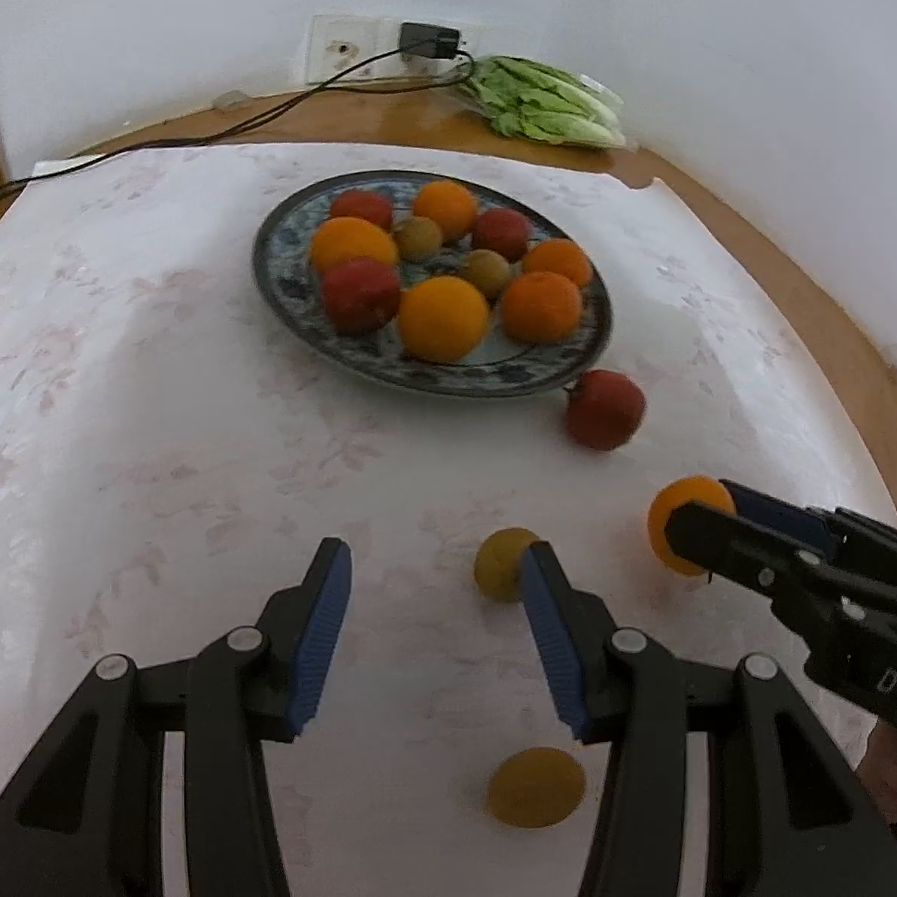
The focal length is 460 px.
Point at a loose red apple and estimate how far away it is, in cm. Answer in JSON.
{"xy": [604, 408], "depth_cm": 17.0}
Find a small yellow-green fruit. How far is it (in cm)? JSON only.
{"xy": [503, 563], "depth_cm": 13.2}
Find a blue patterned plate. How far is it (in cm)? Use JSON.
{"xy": [287, 294], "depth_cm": 18.2}
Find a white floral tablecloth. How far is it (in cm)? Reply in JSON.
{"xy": [114, 445], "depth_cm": 14.0}
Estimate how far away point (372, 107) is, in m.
0.385
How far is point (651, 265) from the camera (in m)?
0.289
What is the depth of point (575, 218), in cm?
30.3
